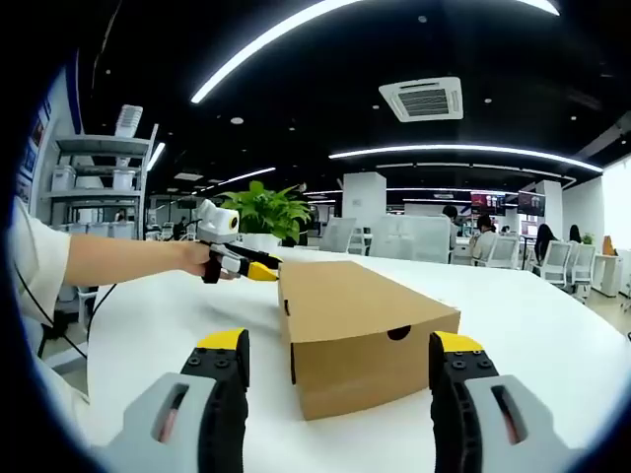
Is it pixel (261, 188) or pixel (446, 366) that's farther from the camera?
pixel (261, 188)
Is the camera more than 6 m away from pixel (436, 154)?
No
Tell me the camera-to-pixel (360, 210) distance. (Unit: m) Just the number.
5.1
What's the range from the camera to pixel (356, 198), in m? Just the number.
5.1
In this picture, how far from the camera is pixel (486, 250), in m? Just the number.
2.0
